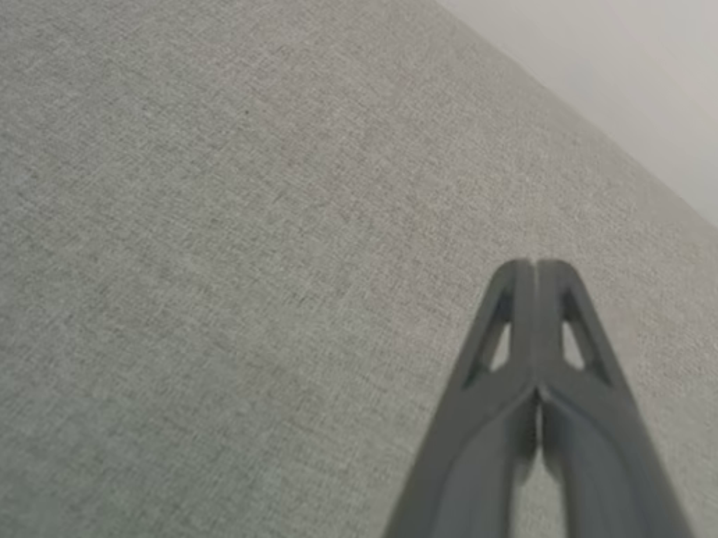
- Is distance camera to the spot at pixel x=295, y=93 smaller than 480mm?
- Yes
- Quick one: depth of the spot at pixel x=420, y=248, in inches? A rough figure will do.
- 10in
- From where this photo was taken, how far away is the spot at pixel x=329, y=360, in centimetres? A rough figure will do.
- 22cm
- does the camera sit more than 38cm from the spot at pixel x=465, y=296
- No
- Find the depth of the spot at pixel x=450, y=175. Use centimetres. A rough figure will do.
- 30cm
